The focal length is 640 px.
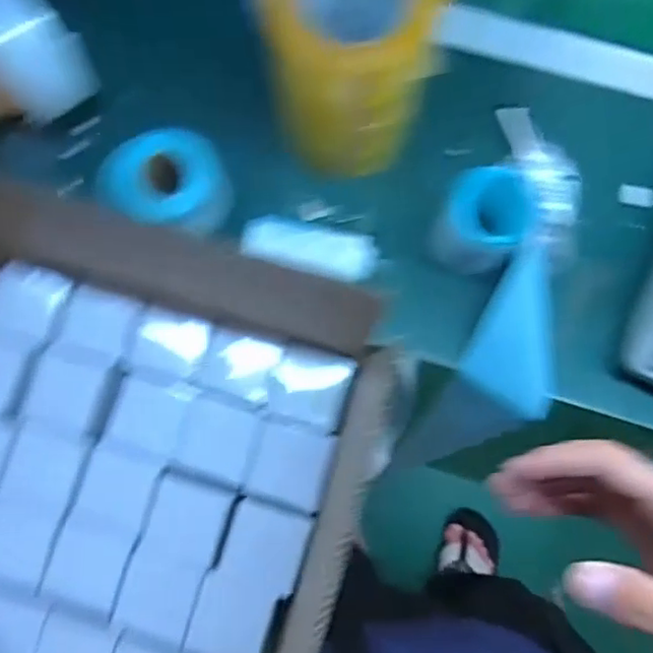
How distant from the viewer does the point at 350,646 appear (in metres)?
0.500

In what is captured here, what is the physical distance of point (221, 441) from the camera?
60.5 centimetres

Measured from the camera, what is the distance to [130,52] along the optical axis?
0.621 m

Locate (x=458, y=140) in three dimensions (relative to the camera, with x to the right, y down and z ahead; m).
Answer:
(0.124, -0.175, 0.614)

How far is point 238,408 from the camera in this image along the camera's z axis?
612mm

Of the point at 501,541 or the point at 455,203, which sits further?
the point at 501,541

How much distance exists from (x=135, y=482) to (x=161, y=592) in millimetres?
103

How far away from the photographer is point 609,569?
28.0 cm

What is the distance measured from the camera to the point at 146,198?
0.527 metres

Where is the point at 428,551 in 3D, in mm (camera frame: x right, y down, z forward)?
(188, 418, 1183)

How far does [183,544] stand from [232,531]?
4.7cm

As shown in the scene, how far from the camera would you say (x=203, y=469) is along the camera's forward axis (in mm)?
599

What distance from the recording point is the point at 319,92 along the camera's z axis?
49.1cm

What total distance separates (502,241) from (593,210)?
0.651 feet

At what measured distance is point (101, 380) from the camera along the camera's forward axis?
0.609 m

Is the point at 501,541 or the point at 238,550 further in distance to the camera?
the point at 501,541

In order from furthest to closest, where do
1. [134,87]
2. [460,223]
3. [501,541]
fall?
[501,541] > [134,87] > [460,223]

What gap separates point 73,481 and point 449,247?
1.342ft

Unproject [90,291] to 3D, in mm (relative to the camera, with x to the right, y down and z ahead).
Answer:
(-233, -34, 622)

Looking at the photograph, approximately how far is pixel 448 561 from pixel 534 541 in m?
0.160

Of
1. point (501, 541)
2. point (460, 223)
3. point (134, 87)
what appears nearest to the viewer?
point (460, 223)

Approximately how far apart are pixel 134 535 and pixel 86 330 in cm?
20.1
